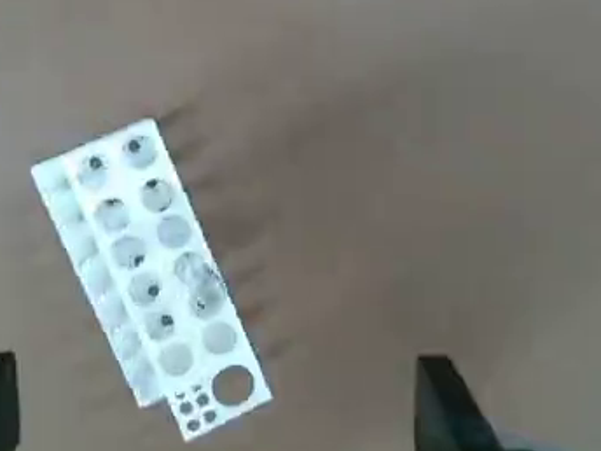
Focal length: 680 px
In the picture, do the jaws of the gripper sit to the left or to the right of the test tube at (198, 280)?
=> right
Determine whether the white plastic tube rack at (151, 280) must be displaced right or left in the image frame to align with the gripper.
=> right
Would a 70cm forward shift leave the gripper's fingertips short of the test tube at (198, 280)? (yes/no)
=> No
